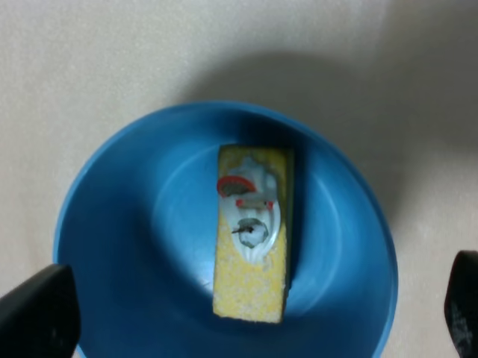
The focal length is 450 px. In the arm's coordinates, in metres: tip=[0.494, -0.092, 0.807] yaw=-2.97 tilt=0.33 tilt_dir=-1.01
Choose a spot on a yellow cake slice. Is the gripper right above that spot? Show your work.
Yellow cake slice: at (253, 235)
Spot straight below the gripper: (265, 256)
Offset right in the image ≈ -0.004 m
Offset up in the image ≈ 0.008 m
Image right, in the arm's axes = (cos(yaw), sin(yaw)) = (cos(-2.97), sin(-2.97)) = (-0.985, -0.171)
Image up, in the arm's axes = (-sin(yaw), cos(yaw)) = (0.171, -0.985)
Move = offset right × image right + offset up × image up = -0.004 × (-0.985, -0.171) + 0.008 × (0.171, -0.985) = (0.005, -0.007) m
New position = tip + move = (0.494, -0.092) + (0.005, -0.007) = (0.499, -0.099) m
Distance to move = √(0.005² + (-0.007)²) = 0.009 m
Lined up (within 0.02 m)? 0.009 < 0.02, so yes
